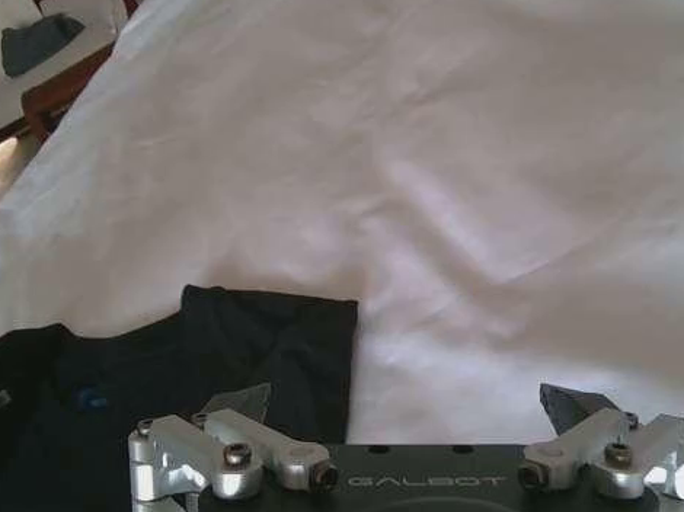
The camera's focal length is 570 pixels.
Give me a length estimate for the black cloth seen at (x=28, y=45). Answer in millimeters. I make the black cloth seen at (x=28, y=45) about 426 mm.
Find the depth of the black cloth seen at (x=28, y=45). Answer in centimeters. Around 306.5 cm.
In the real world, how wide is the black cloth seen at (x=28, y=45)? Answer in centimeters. Best guess: 21.3 cm.
